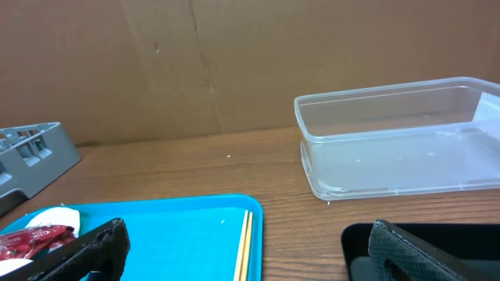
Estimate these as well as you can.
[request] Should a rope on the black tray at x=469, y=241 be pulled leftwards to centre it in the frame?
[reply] Yes.
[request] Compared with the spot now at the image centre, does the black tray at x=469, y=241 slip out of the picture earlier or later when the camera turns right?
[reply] Later.
